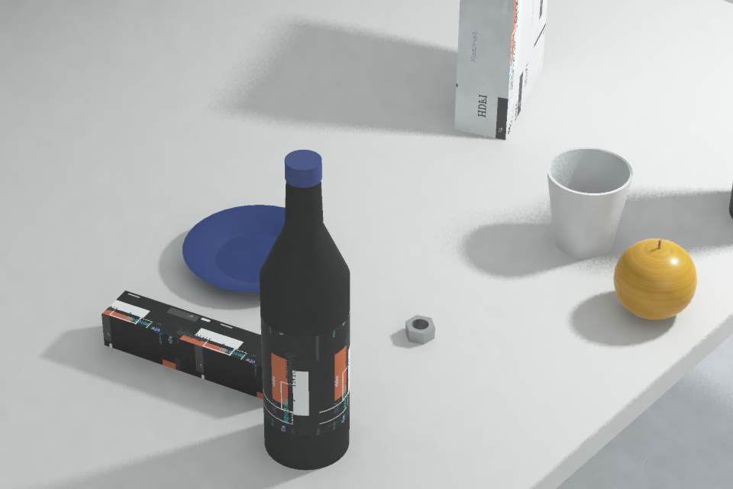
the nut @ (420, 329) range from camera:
5.9 ft
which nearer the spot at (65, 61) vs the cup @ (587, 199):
the cup @ (587, 199)
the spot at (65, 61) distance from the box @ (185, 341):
2.0 ft
